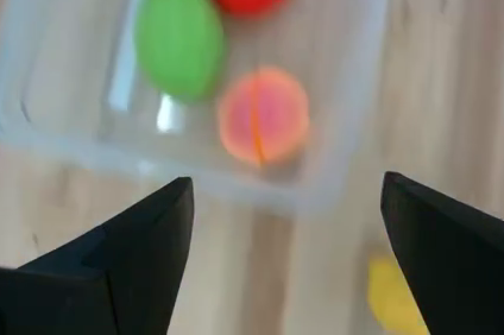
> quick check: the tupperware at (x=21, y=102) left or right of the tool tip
left
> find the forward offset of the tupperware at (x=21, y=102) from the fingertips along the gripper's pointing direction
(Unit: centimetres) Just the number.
13.0
